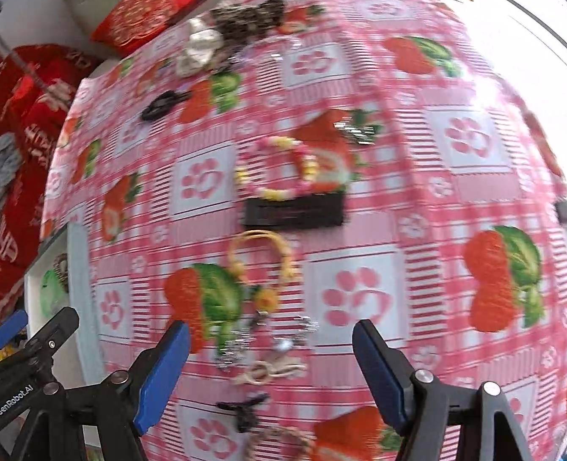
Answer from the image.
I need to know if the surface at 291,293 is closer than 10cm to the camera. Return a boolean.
false
